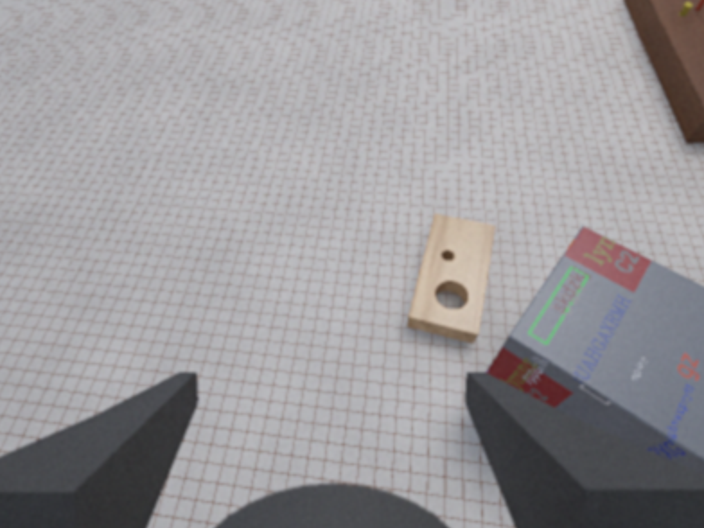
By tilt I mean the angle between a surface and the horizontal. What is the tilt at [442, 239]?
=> Approx. 0°.
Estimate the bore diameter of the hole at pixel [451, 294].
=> Approx. 0.021 m.
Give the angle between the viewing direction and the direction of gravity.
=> Approx. 32°.
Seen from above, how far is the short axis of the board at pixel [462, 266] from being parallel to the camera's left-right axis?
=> Approx. 19°.
